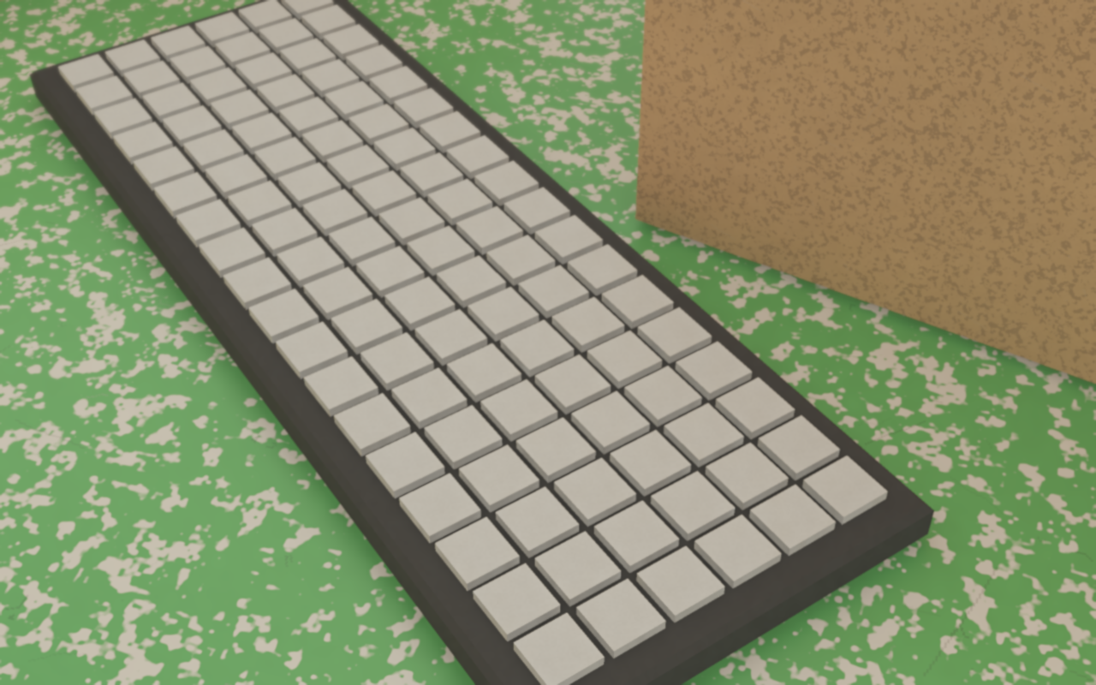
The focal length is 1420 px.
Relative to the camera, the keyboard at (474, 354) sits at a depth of 427 mm.
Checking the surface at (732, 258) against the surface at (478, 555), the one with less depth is the surface at (478, 555).
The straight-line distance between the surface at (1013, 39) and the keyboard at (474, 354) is 176 mm.
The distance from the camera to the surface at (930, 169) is 422 mm.
